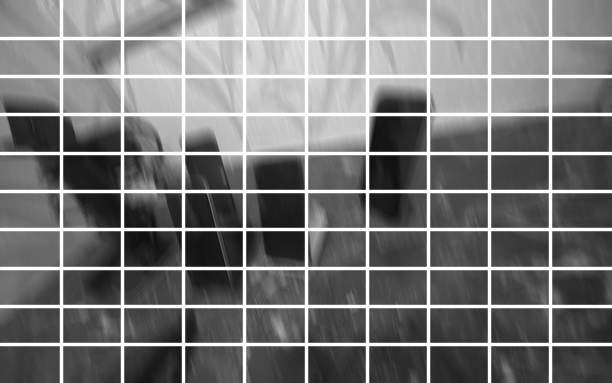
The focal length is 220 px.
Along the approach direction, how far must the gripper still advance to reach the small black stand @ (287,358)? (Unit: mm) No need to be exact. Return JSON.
{"answer_mm": 75}
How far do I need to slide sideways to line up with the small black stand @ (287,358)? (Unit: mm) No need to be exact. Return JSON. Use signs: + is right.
{"right_mm": -9}
